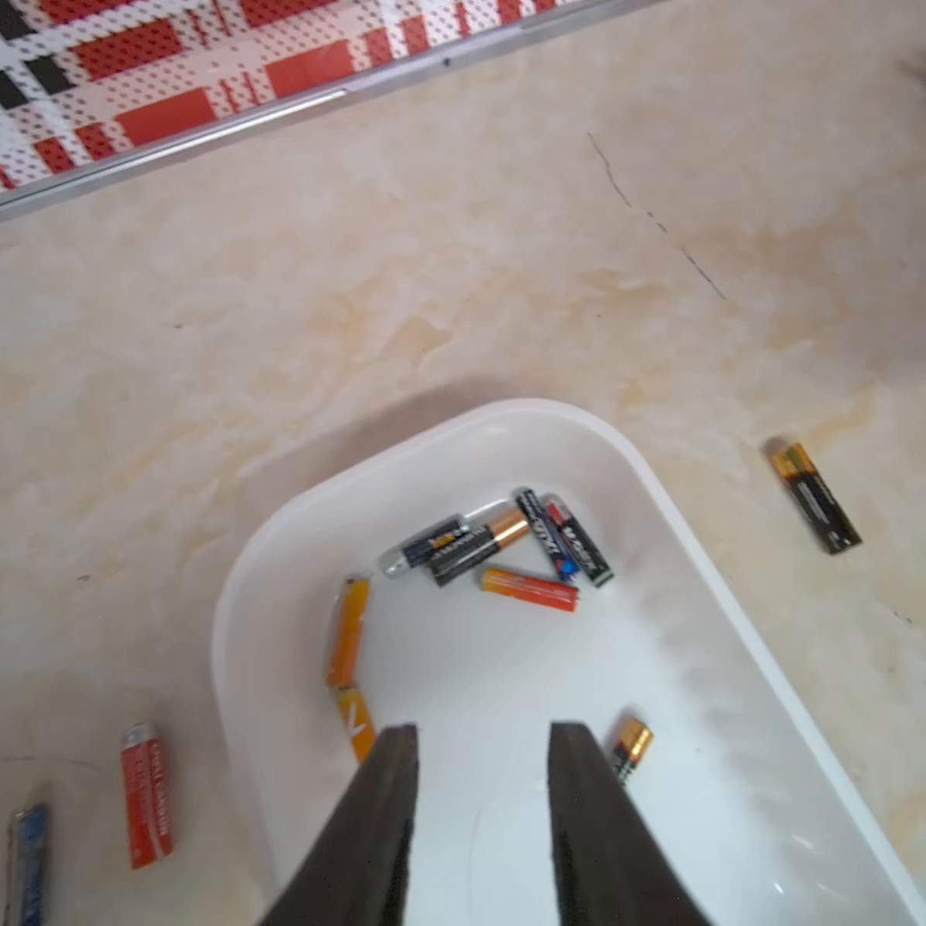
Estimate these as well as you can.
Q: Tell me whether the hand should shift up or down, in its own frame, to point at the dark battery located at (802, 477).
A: Down
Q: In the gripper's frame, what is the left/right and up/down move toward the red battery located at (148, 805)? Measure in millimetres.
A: 130 millimetres left / 121 millimetres down
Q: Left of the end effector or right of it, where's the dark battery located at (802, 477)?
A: Right
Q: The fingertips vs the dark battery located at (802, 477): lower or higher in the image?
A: Lower
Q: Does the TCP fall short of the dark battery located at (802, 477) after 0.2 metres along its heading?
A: No
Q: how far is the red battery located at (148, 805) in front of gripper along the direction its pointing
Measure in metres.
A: 0.063 metres
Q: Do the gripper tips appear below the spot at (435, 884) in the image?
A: No
